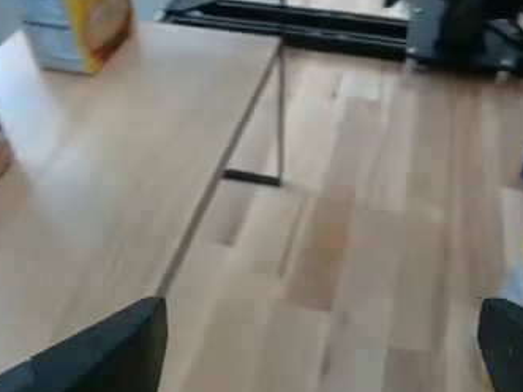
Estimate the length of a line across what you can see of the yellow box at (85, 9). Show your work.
Actual size ≈ 7.7 cm
Opposite edges: (19, 9), (131, 9)
Apparent size = 131 - 19 = 112 px
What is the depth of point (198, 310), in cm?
39.5
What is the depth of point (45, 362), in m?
0.074
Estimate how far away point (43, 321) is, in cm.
21.7
